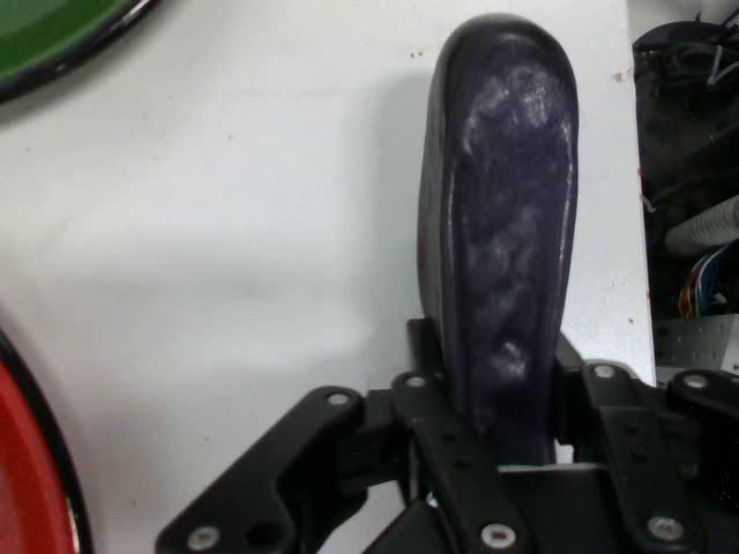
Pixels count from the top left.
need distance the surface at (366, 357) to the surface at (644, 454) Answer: 109 millimetres
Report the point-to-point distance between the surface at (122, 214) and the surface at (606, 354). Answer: 153 millimetres
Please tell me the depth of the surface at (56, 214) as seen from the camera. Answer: 213 millimetres
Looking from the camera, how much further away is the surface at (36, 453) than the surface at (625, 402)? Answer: 28 millimetres
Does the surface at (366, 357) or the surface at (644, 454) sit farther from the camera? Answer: the surface at (366, 357)
